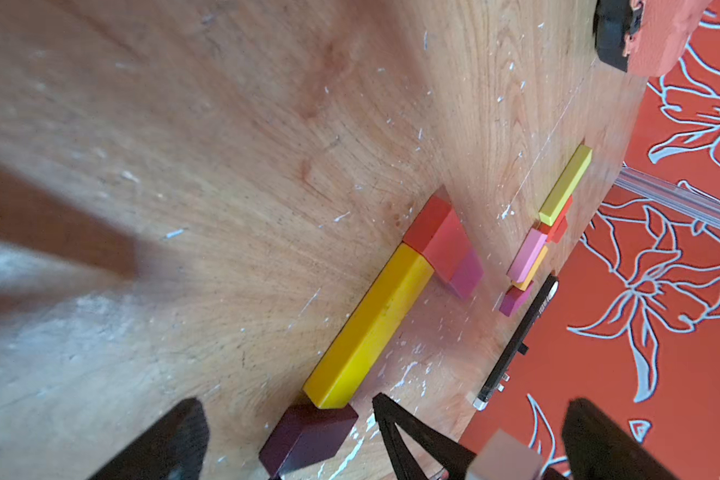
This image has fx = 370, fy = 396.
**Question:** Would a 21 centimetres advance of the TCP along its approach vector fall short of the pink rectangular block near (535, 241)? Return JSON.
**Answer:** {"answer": true}

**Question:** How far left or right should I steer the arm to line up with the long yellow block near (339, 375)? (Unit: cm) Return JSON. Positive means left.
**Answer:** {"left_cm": 2.2}

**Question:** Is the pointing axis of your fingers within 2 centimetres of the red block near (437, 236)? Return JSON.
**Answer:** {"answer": false}

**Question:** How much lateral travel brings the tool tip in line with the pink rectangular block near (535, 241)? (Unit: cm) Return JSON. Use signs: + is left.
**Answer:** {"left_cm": -17.2}

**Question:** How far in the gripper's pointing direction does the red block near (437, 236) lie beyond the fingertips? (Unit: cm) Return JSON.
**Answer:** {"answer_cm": 11.0}

